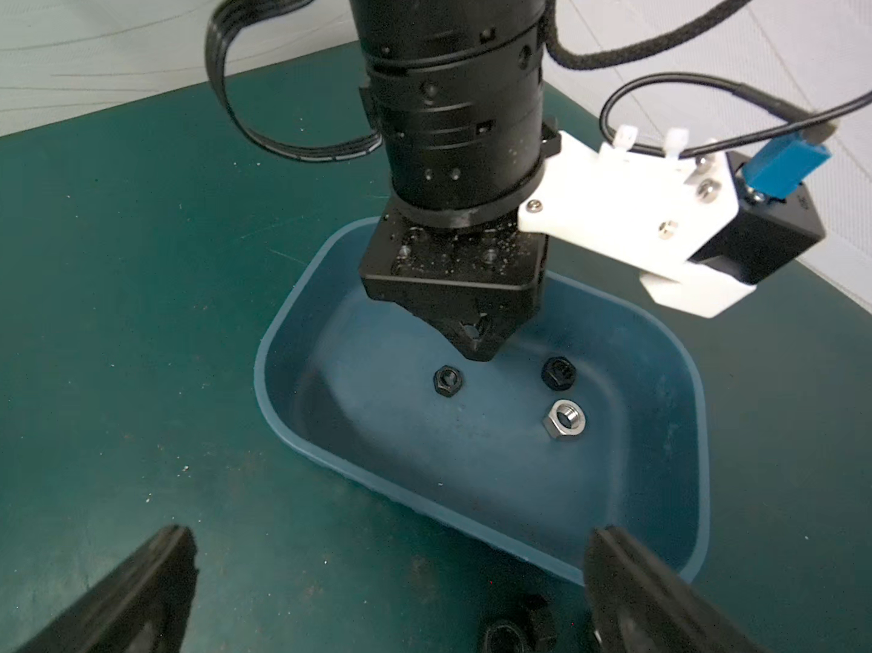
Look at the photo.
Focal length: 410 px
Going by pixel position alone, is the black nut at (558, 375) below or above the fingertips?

Above.

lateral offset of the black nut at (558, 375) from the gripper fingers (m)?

Right: 0.131 metres.

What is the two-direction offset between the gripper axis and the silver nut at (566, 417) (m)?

Right: 0.129 metres, down: 0.098 metres.

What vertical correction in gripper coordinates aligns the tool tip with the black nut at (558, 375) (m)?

Down: 0.084 metres.

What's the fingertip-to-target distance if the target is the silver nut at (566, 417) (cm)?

About 23.3 centimetres.

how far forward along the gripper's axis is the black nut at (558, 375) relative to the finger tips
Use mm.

About 196 millimetres.

